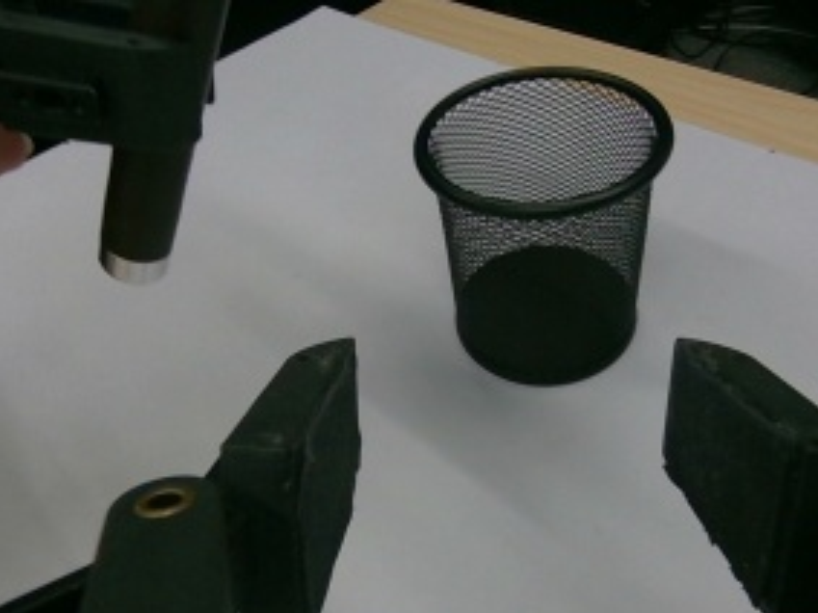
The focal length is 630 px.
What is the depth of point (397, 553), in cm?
23.1
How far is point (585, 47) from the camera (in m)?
0.494
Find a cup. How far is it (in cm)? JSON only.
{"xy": [544, 218], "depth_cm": 19.5}
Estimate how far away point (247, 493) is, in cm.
6.1
